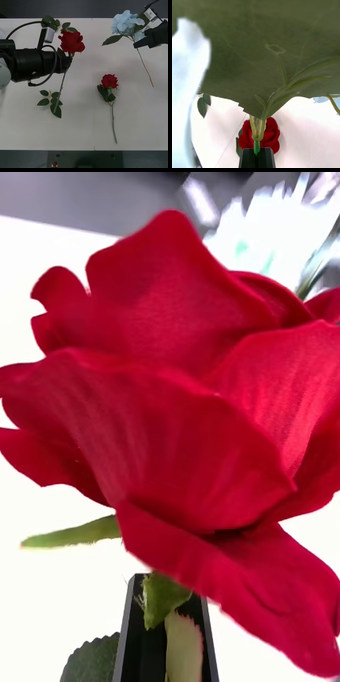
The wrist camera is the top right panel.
1. depth check: the spot at pixel 309,162 vs the spot at pixel 195,143, which is farther
[A] the spot at pixel 309,162
[B] the spot at pixel 195,143
B
2. depth check: the spot at pixel 236,160 vs the spot at pixel 299,98, which is farther
[A] the spot at pixel 299,98
[B] the spot at pixel 236,160
B
3. depth check: the spot at pixel 287,105 vs the spot at pixel 207,111, which is farther
[A] the spot at pixel 207,111
[B] the spot at pixel 287,105
A
4. How far apart, point to point, are the spot at pixel 309,162 and the spot at pixel 287,152?
[A] 1.8 inches
[B] 0.9 inches
A
5. The spot at pixel 287,152 — depth?
[A] 11.0 inches
[B] 7.3 inches
A
6. Quick check: how far is the spot at pixel 236,160 from the spot at pixel 195,143?
[A] 9.2 inches
[B] 19.0 inches
[C] 80.8 inches
[D] 39.2 inches
A
